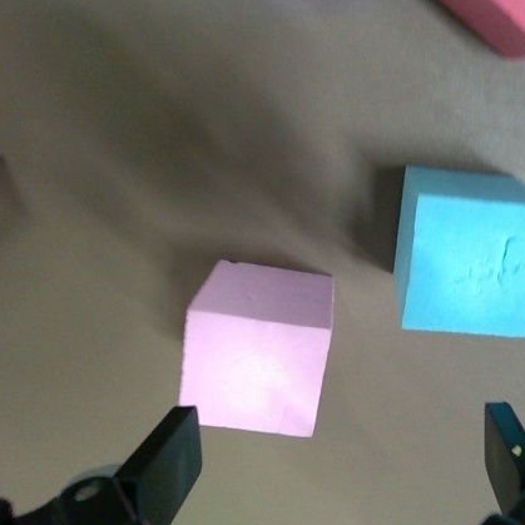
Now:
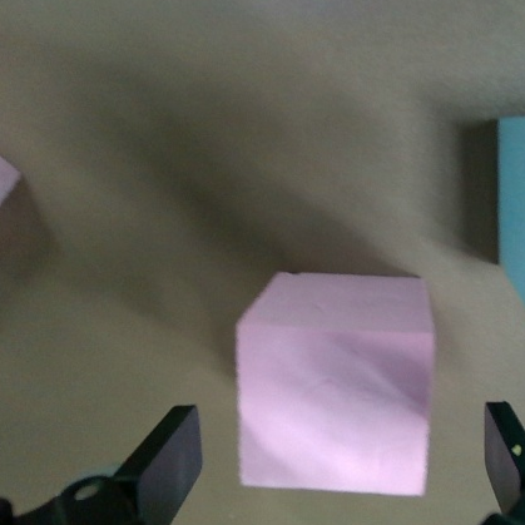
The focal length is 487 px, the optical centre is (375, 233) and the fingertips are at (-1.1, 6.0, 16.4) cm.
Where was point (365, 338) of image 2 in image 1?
[281, 328]
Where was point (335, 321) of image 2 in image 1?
[261, 312]
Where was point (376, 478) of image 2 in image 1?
[279, 423]
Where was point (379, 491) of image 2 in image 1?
[279, 432]
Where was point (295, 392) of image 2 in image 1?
[225, 361]
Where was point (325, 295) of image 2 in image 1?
[256, 286]
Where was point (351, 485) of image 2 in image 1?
[260, 427]
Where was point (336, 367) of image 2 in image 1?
[258, 346]
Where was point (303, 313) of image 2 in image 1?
[238, 303]
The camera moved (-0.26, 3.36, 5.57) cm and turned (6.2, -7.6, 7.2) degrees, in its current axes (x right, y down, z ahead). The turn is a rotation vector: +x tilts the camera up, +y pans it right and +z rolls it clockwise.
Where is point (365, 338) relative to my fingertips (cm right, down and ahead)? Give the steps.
In image 1: (281, 328)
Lens distortion: small
Without the rotation = (281, 328) rotated by (-6.2, 7.6, -7.2) degrees = (361, 389)
Parallax in y = 389 - 338 = 51 px
Pixels from centre = 389 - 233 = 156 px
Depth = (focal length × move down - pixels from centre × move ahead) / parallax = (487 × 3.36 - 156 × 5.57) / 51 = (1636.32 - 868.92) / 51 = 767.4 / 51 = 15.0 cm
Right of the camera = (x - centre x) × depth / focal length = (365 - 375) × 15.0 / 487 = -0.3 cm
Down from the camera = (y - centre y) × depth / focal length = (338 - 233) × 15.0 / 487 = 3.2 cm
From the fingertips = (right, down, depth) - fingertips = (-0.3, 3.2, 15.0) - (-1.1, 6.0, 16.4) = (0.8, -2.8, -1.4) cm
If I closed now, would that point be between the fingertips? no
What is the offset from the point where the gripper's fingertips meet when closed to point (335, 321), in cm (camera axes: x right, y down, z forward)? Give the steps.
In image 1: (261, 312)
Lens distortion: small
Without the rotation = (261, 312) rotated by (-6.2, 7.6, -7.2) degrees = (339, 375)
Parallax in y = 375 - 321 = 54 px
Pixels from centre = 375 - 233 = 142 px
Depth = (focal length × move down - pixels from centre × move ahead) / parallax = (487 × 3.36 - 142 × 5.57) / 54 = (1636.32 - 790.94) / 54 = 845.38 / 54 = 15.7 cm
Right of the camera = (x - centre x) × depth / focal length = (335 - 375) × 15.7 / 487 = -1.3 cm
Down from the camera = (y - centre y) × depth / focal length = (321 - 233) × 15.7 / 487 = 2.8 cm
From the fingertips = (right, down, depth) - fingertips = (-1.3, 2.8, 15.7) - (-1.1, 6.0, 16.4) = (-0.2, -3.2, -0.7) cm
If I closed now, would that point be between the fingertips? no
